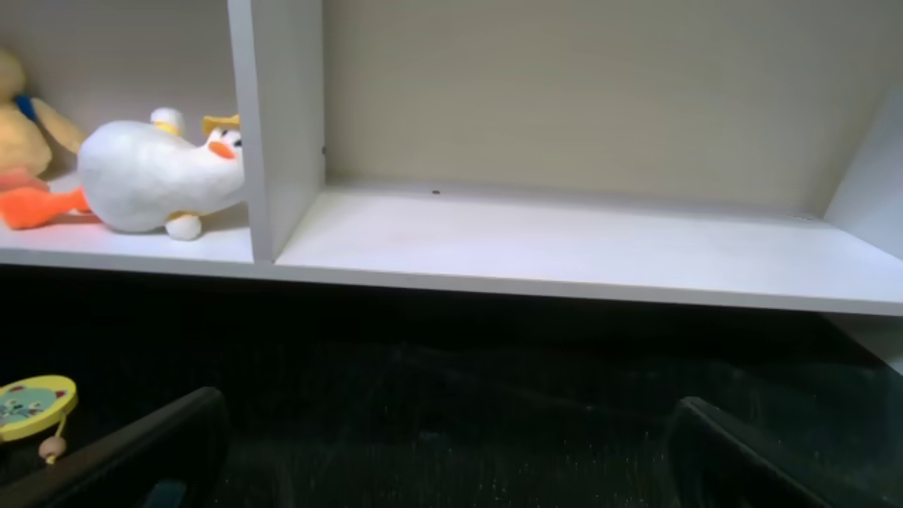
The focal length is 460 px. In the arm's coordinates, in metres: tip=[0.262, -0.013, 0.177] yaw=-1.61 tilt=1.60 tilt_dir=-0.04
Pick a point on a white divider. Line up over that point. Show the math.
White divider: at (284, 129)
Going straight down, the gripper lands: below the image
Offset right in the image ~ -0.118 m
Offset up in the image ~ 0.241 m
Image right, in the arm's axes = (cos(yaw), sin(yaw)) = (cos(-1.61), sin(-1.61)) = (-0.039, -0.999)
Image up, in the arm's axes = (-sin(yaw), cos(yaw)) = (0.999, -0.039)
Move = offset right * image right + offset up * image up = -0.118 * (-0.039, -0.999) + 0.241 * (0.999, -0.039) = (0.245, 0.108) m
New position = tip + move = (0.262, -0.013) + (0.245, 0.108) = (0.507, 0.095) m
Length of the move = sqrt(0.245**2 + 0.108**2) = 0.268 m
Lined up before moving (within 0.02 m)? 0.268 >= 0.02, so no
